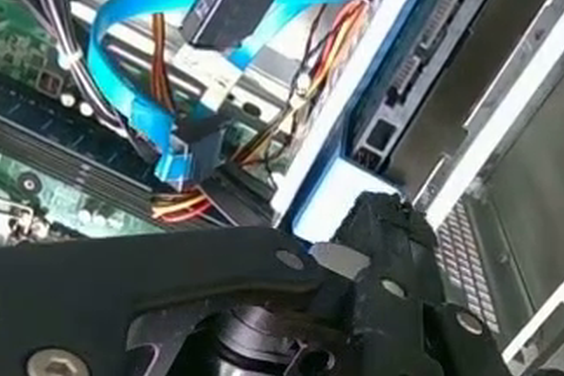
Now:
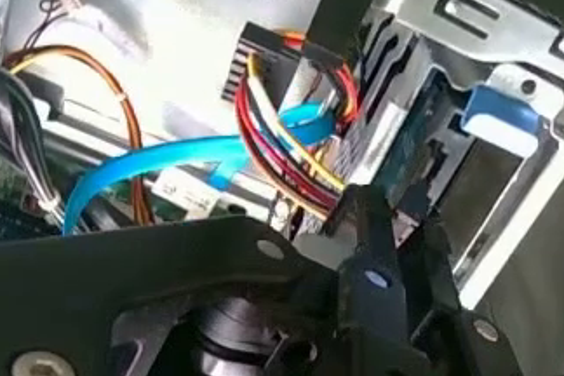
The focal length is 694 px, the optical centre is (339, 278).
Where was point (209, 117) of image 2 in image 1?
hidden
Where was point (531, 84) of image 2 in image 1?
out of view
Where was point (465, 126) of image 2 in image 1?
out of view
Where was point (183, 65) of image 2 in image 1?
out of view
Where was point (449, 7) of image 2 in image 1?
out of view
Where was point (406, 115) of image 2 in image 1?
out of view
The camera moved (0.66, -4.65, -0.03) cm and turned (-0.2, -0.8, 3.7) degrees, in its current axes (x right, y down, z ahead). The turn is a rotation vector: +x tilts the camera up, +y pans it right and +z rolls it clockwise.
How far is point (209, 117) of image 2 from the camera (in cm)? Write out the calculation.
In image 1: hidden, so can't triangulate
Depth by eye ≈ 31.4 cm
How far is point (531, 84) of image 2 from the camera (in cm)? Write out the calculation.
In image 1: out of view, so can't triangulate
Depth by eye ≈ 14.6 cm
